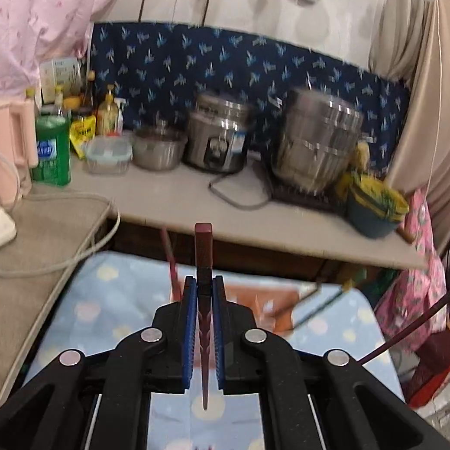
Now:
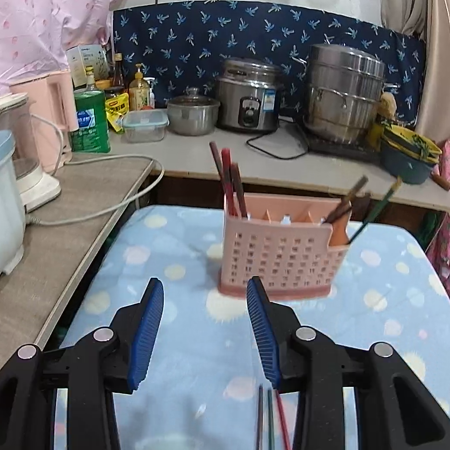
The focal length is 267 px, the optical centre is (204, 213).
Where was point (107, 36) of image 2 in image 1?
[84, 48]
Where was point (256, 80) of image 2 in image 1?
[227, 120]
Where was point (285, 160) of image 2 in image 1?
[245, 211]
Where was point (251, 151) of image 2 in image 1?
[212, 196]
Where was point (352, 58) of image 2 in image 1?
[330, 109]
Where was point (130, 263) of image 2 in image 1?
[80, 319]
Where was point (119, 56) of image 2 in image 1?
[92, 75]
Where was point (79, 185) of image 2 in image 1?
[35, 227]
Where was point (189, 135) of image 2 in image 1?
[153, 170]
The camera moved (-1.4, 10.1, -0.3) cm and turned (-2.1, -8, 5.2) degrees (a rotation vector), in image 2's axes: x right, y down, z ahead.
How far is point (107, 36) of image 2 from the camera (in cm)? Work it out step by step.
In image 1: (84, 48)
Lens distortion: too large to triangulate
Estimated depth ≈ 95.2 cm
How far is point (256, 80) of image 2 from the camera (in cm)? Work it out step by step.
In image 1: (227, 120)
Lens distortion: too large to triangulate
Estimated depth ≈ 78.9 cm
